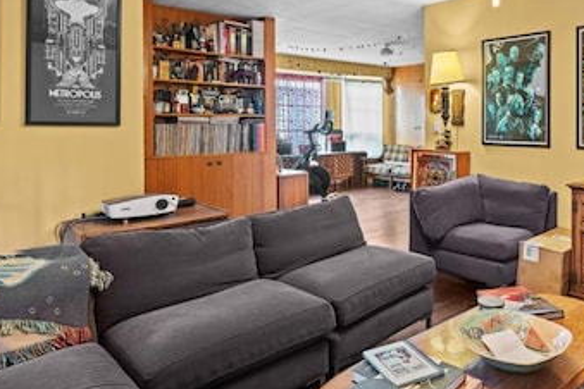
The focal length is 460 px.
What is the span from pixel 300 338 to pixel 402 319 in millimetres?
742

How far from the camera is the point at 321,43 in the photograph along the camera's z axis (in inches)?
280

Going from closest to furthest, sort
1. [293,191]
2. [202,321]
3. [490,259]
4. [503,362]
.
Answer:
[503,362] < [202,321] < [490,259] < [293,191]

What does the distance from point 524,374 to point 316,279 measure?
45.9 inches

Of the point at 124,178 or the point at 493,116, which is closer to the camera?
the point at 124,178

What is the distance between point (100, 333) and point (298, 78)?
7.16 metres

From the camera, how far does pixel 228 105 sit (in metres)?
5.26

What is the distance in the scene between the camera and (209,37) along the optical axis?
5033 millimetres

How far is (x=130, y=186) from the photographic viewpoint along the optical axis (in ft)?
10.1

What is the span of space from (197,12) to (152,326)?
4074mm

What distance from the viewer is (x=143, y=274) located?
2.30m

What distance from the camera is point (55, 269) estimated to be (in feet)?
6.58

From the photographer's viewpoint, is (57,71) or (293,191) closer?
(57,71)

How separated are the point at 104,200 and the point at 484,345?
227 cm

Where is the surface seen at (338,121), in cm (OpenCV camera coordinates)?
(97, -148, 907)

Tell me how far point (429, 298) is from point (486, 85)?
2317mm

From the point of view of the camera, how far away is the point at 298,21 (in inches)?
218

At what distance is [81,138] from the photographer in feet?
9.47

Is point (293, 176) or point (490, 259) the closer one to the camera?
point (490, 259)

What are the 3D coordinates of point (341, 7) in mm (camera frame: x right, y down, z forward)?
(550, -2061, 4797)

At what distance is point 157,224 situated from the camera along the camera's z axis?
2.77 metres

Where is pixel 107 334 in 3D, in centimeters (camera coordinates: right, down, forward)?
(-69, 54, 212)

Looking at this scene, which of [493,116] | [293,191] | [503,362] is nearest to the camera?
[503,362]
